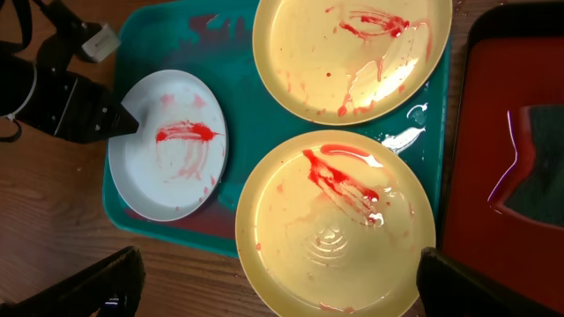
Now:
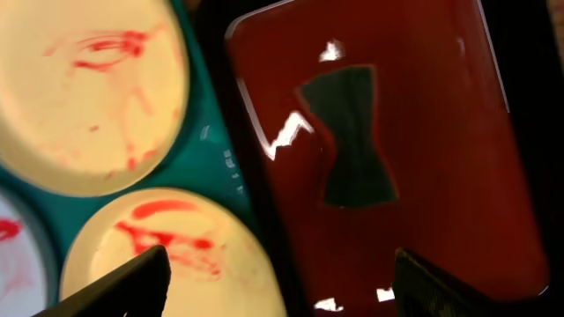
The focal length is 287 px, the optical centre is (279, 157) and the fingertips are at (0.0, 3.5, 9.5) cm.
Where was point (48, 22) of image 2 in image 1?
out of view
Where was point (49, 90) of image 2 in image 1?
[312, 36]
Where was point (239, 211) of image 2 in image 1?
[424, 181]
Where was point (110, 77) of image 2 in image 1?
[364, 44]
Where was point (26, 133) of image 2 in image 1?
[276, 58]
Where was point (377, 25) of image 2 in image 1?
out of view
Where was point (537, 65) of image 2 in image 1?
out of view
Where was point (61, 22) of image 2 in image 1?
out of view
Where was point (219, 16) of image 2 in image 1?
[483, 34]
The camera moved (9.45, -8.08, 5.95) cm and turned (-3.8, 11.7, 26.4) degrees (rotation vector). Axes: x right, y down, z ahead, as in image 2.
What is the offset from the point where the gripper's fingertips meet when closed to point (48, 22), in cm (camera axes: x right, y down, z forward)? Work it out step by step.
Match in image 1: out of view, so can't triangulate
Estimated depth ≈ 21.3 cm
Right of the camera ≈ -17.3 cm
Down from the camera ≈ -10.1 cm
From the fingertips = (right, down, depth) - fingertips = (-17.3, -10.1, 21.3) - (0.0, 3.5, 9.5) = (-17.3, -13.6, 11.8) cm
Is that point where the fingertips would close? no
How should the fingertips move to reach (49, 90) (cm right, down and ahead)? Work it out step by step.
Match in image 1: (312, 36)
Lens distortion: small
With the camera's turn undone = (312, 36) rotated by (3.8, -11.7, -26.4) degrees = (191, 23)
Parallax in x = 191 - 49 = 142 px
Pixels from centre = 191 - 279 = -88 px
Depth = (focal length · move right - pixels from centre · move ahead) / parallax = (287 · 9.45 - (-88) · 5.95) / 142 = (2712.15 - (-523.6)) / 142 = 3235.75 / 142 = 22.8 cm
Right of the camera ≈ -18.5 cm
Down from the camera ≈ -5.4 cm
From the fingertips = (right, down, depth) - fingertips = (-18.5, -5.4, 22.8) - (0.0, 3.5, 9.5) = (-18.5, -8.9, 13.3) cm
Is that point where the fingertips would close? no
